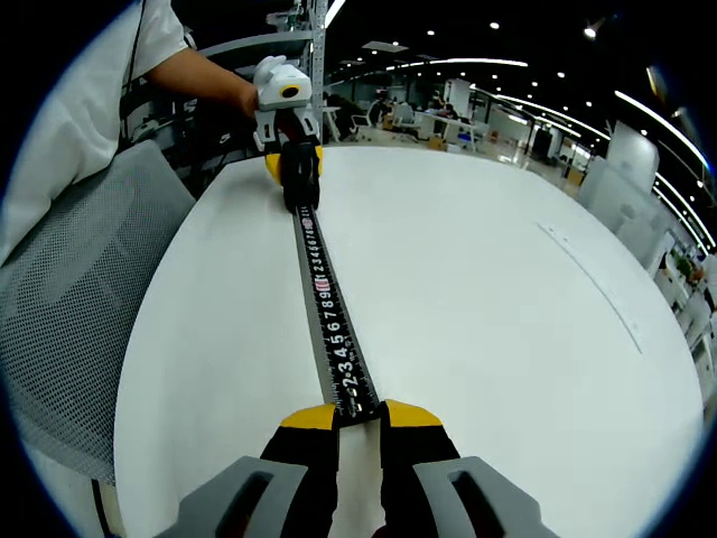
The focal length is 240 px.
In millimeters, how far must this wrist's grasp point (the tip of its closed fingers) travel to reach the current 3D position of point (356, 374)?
13

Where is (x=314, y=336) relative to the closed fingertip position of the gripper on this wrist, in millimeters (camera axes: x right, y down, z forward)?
(-37, -26, 32)

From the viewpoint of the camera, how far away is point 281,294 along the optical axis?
0.18 meters

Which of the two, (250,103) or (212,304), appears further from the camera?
(250,103)

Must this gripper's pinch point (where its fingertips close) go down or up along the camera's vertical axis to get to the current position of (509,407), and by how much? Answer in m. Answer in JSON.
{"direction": "down", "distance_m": 0.021}

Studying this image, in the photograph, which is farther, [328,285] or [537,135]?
[537,135]

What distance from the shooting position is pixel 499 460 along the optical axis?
0.10 meters

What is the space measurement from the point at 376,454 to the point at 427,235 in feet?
0.73

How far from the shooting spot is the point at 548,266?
0.757 ft

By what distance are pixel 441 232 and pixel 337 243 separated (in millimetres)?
123

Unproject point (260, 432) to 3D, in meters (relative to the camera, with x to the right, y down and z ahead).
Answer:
(-0.059, 0.085, 0.108)

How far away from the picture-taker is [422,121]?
12.530ft

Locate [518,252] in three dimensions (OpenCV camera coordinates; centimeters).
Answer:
(19.0, -3.8, 24.4)

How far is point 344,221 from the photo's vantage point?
0.924ft

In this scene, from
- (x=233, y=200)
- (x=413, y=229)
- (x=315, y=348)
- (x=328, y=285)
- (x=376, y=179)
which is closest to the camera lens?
(x=315, y=348)

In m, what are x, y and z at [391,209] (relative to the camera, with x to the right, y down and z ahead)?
(0.039, -0.102, 0.311)

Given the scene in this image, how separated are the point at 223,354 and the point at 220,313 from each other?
0.127 feet

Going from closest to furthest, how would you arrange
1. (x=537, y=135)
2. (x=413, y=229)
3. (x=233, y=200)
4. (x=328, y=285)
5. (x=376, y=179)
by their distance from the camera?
(x=328, y=285) < (x=413, y=229) < (x=233, y=200) < (x=376, y=179) < (x=537, y=135)

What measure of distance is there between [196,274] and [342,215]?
18.7 centimetres

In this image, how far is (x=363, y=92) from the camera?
13.541 feet

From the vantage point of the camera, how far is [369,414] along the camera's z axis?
10.9 centimetres

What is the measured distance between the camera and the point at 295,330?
160 millimetres

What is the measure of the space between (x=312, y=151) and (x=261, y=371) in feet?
0.86

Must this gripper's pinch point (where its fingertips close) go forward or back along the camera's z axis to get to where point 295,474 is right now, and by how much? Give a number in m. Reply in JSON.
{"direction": "back", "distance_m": 0.077}

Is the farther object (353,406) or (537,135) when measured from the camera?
(537,135)

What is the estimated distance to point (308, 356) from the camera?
0.480 feet

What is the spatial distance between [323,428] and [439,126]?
5.18m
